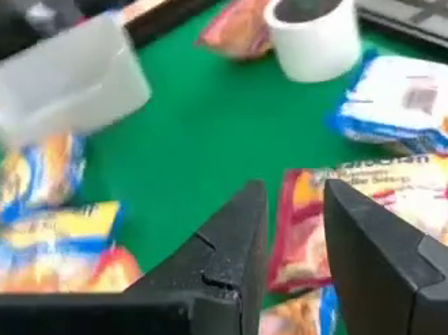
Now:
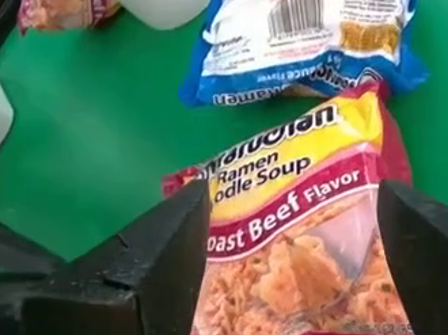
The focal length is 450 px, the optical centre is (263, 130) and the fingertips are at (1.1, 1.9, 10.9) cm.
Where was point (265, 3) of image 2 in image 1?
[400, 86]
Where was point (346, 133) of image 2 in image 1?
[437, 172]
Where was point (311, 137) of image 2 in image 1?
[412, 168]
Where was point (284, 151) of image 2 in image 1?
[393, 170]
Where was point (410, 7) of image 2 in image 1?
out of view
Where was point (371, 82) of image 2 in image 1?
out of view
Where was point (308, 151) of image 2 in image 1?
[410, 174]
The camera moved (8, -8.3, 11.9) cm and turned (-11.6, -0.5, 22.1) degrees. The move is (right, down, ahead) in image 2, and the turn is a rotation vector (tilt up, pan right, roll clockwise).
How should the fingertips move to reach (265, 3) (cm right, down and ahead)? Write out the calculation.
In image 1: (400, 86)
Lens distortion: small
Without the rotation = (400, 86) rotated by (11.6, 0.5, -22.1) degrees = (365, -60)
Disparity in x = 365 - 265 = 100 px
Pixels from centre = 365 - 263 = 102 px
Depth = (focal length * move right - pixels from centre * move ahead) / disparity = (450 * 8 - 102 * 11.9) / 100 = (3600 - 1213.8) / 100 = 2386.2 / 100 = 23.9 cm
Right of the camera = (x - centre x) * depth / focal length = (265 - 263) * 23.9 / 450 = 0.1 cm
Down from the camera = (y - centre y) * depth / focal length = (3 - 130) * 23.9 / 450 = -6.7 cm
Offset = (right, down, depth) - fingertips = (0.1, -6.7, 23.9) - (1.1, 1.9, 10.9) = (-1.0, -8.6, 13.0) cm
Between the fingers? no
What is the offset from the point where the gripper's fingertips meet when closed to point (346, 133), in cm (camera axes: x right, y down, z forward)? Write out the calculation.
In image 1: (437, 172)
Lens distortion: small
Without the rotation = (437, 172) rotated by (11.6, 0.5, -22.1) degrees = (430, 12)
Disparity in y = 12 - 133 = -121 px
Pixels from centre = 12 - 130 = -118 px
Depth = (focal length * move down - pixels from centre * move ahead) / disparity = (450 * (-8.3) - (-118) * 11.9) / (-121) = (-3735 - (-1404.2)) / (-121) = -2330.8 / (-121) = 19.3 cm
Right of the camera = (x - centre x) * depth / focal length = (346 - 263) * 19.3 / 450 = 3.6 cm
Down from the camera = (y - centre y) * depth / focal length = (133 - 130) * 19.3 / 450 = 0.1 cm
Offset = (right, down, depth) - fingertips = (3.6, 0.1, 19.3) - (1.1, 1.9, 10.9) = (2.5, -1.8, 8.4) cm
Between the fingers? no
